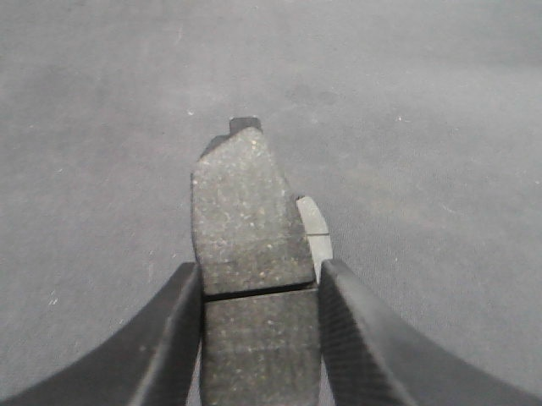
Prompt: closest to cam between pixel (123, 32) and pixel (265, 161)?
Response: pixel (265, 161)

Prompt: Looking at this photo, what's the depth of pixel (275, 226)?
Response: 119 mm

Prompt: From where the camera is, is pixel (528, 228) the more distant one compared to pixel (322, 82)? Return a boolean.
Response: false

Prompt: How much distance separates the camera from pixel (395, 53)?
Response: 667 mm

Prompt: Estimate the true distance between pixel (322, 82) and pixel (395, 53).
Response: 163 mm

